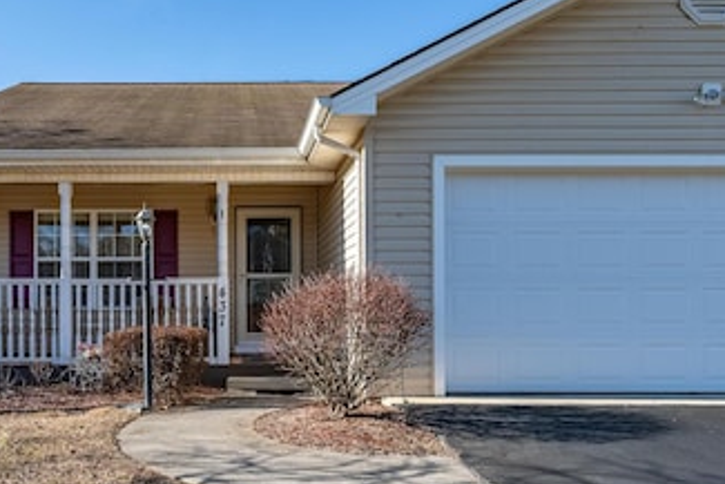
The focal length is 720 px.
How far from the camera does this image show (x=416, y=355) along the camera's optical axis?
760 cm

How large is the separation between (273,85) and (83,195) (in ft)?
16.5

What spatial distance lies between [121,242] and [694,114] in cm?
812

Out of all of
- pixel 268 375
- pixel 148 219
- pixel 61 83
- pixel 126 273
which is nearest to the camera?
pixel 148 219

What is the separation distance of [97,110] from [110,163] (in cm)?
289

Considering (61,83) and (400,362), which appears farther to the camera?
(61,83)

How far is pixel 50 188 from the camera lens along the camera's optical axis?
36.3ft

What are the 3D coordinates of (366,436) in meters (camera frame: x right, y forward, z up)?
(0.04, 5.84, -1.60)

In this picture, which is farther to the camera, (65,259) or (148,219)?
(65,259)

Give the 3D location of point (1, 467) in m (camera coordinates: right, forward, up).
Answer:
(-2.51, 4.93, -1.57)

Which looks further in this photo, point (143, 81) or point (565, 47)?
point (143, 81)

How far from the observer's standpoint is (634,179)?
795 cm

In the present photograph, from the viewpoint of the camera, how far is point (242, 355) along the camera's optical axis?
1005cm

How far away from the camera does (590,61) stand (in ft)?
25.8

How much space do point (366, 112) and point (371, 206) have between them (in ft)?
3.23

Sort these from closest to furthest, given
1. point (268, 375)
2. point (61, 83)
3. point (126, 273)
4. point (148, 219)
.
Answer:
point (148, 219), point (268, 375), point (126, 273), point (61, 83)

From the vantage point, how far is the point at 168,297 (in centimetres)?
950

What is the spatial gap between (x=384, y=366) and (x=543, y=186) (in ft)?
9.21

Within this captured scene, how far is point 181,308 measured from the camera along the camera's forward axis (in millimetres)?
9863

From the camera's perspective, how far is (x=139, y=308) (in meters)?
9.33

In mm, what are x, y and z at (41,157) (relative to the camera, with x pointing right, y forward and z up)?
(-3926, 8849, 1024)

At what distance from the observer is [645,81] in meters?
7.87

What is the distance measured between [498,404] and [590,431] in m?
1.27
